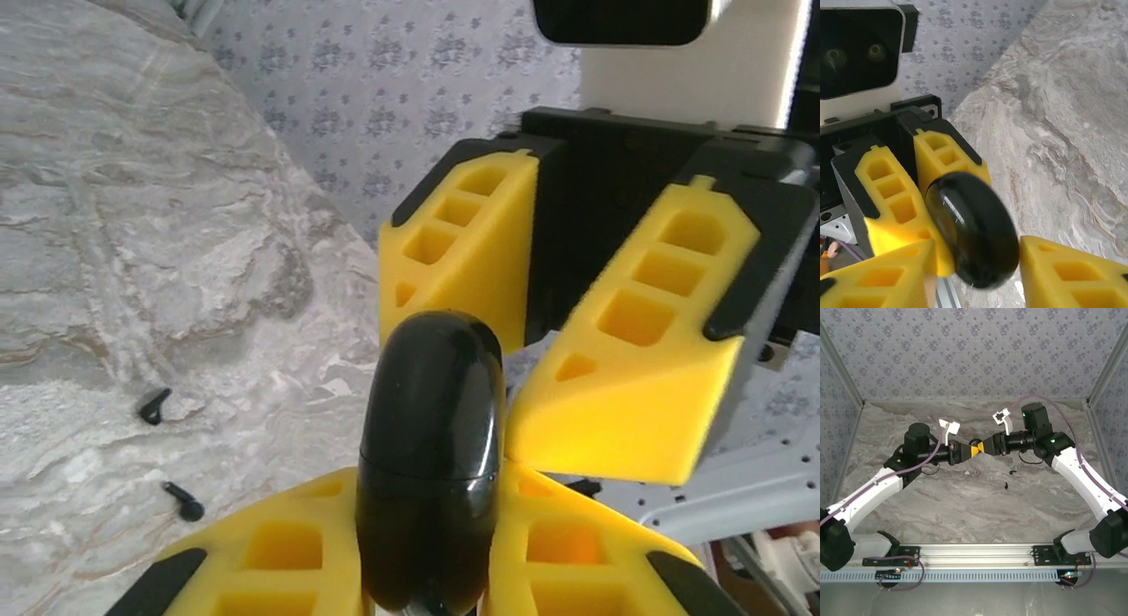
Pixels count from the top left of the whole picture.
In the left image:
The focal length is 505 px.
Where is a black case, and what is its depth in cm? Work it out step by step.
Pixel: (431, 473)
Edge pixels: (360, 455), (500, 467)
Size in the image = √((500 - 360)² + (467 - 455)²) = 141 px
Actual size ≈ 1.9 cm
Distance from the camera = focal length · actual size / size in the image = 505 · 1.9 / 141 = 6.8 cm
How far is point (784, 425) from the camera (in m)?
0.685
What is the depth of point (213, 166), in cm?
54.7
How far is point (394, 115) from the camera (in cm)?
69.1
